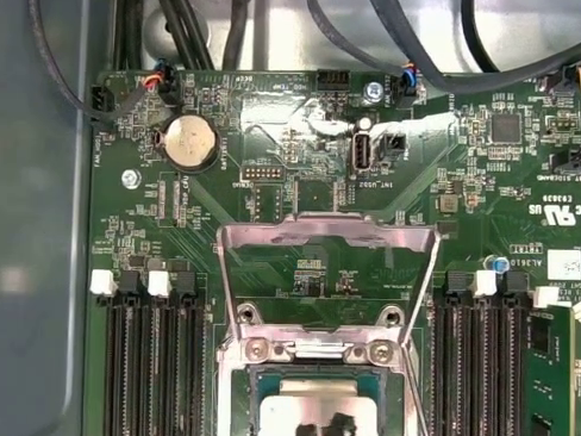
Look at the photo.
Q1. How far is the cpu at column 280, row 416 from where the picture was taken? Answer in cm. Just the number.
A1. 16.9

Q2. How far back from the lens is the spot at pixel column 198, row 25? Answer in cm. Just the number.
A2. 21.1

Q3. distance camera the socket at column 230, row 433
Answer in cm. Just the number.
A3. 17.5

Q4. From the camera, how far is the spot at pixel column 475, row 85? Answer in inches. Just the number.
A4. 7.1

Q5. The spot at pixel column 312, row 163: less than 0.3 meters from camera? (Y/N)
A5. Y

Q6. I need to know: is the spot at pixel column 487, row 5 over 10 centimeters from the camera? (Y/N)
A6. Y

